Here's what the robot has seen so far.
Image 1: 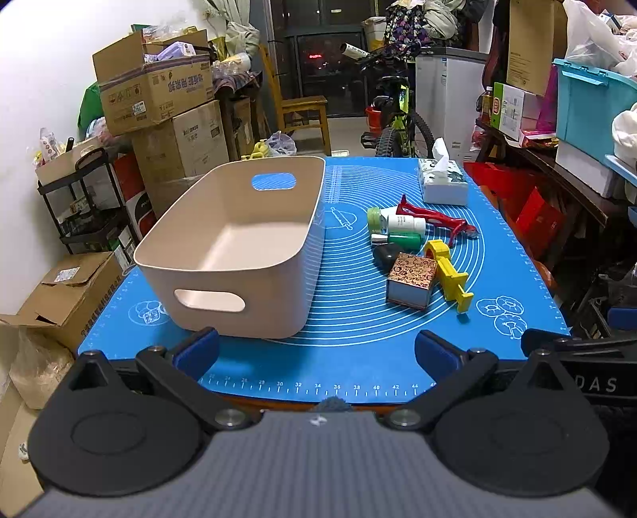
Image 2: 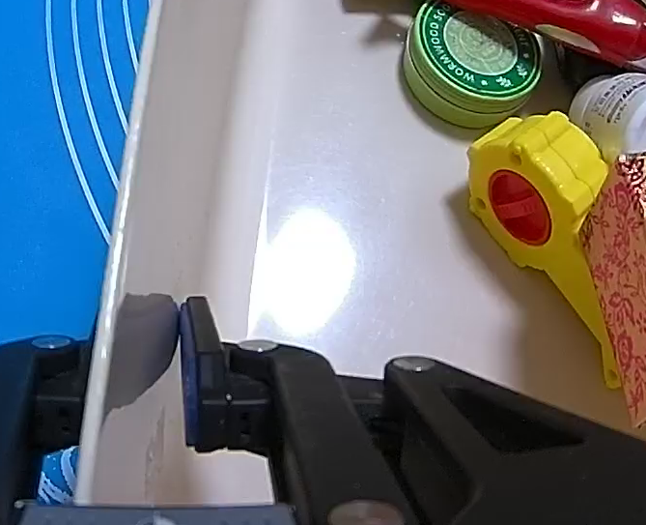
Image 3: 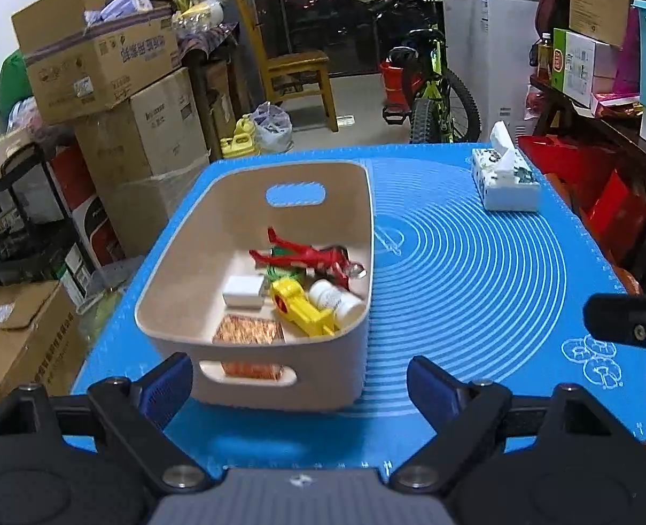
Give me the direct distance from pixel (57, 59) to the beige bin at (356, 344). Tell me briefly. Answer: ~1046 mm
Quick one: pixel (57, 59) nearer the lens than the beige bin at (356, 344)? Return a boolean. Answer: false
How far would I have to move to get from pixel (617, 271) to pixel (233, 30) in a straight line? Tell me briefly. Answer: Best guess: 1901 mm.
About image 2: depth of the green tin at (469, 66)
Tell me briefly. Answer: Looks like 236 mm.
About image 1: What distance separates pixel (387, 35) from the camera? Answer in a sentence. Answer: It's about 1716 mm away.
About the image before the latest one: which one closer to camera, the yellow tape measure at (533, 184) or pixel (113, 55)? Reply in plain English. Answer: The yellow tape measure at (533, 184), by the look of it.
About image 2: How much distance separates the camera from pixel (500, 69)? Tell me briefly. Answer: Somewhere near 235 mm.
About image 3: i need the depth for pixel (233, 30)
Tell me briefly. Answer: About 1718 mm.
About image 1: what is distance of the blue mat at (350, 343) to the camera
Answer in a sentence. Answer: It's roughly 323 mm from the lens.
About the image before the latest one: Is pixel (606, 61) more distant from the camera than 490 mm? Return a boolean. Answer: false
